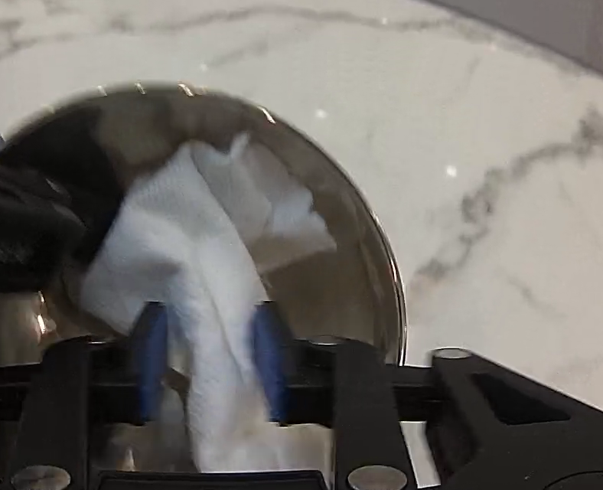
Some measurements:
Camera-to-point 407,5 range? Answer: 428 mm
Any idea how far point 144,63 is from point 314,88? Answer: 106 mm
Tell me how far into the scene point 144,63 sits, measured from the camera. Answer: 332 mm
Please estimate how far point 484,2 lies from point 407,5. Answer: 980 mm
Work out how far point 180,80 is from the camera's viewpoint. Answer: 325 mm
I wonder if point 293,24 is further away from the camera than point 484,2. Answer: No
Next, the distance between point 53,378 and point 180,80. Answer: 277 mm
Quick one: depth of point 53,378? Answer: 78 mm
